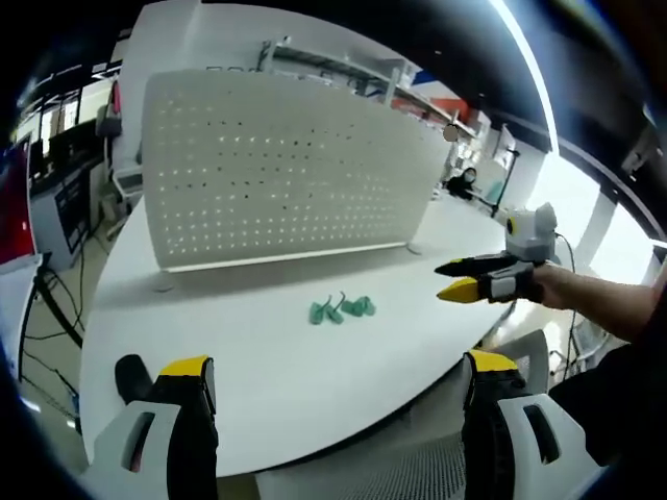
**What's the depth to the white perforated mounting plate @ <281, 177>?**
Close to 37.4 cm.

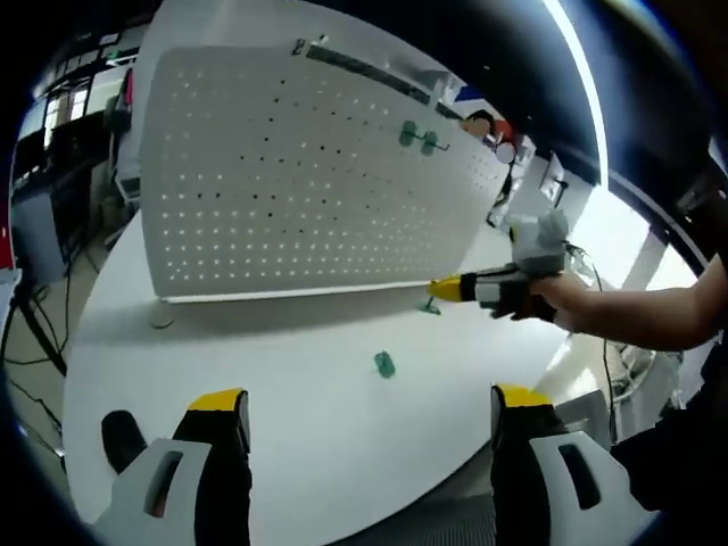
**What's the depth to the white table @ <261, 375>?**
Close to 27.8 cm.

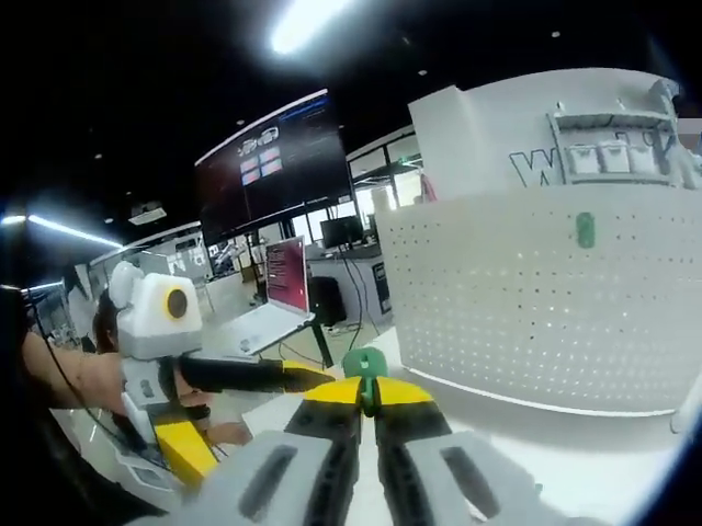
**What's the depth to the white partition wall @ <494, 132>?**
Close to 205.4 cm.

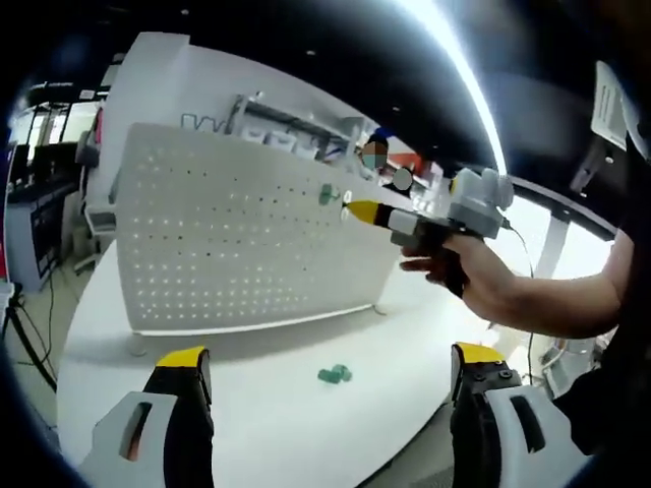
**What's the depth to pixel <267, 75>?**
Close to 209.4 cm.

